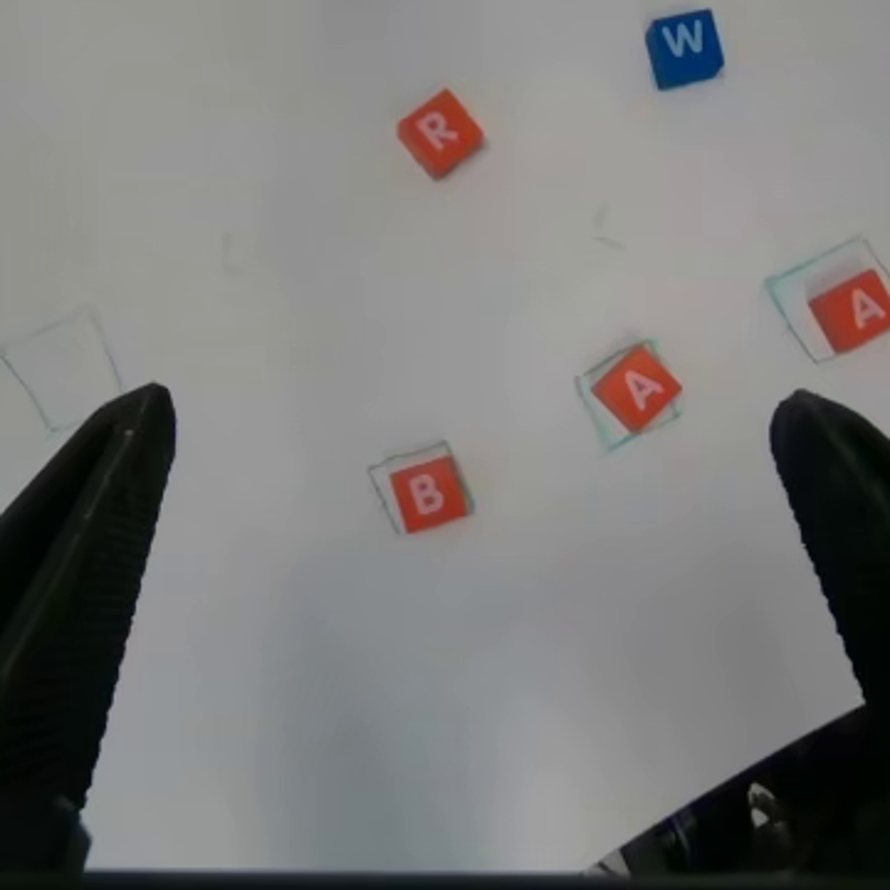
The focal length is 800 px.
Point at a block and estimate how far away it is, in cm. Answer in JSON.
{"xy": [438, 132], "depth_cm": 38.3}
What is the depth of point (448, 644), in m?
0.387
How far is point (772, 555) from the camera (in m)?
0.391
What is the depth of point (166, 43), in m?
0.400
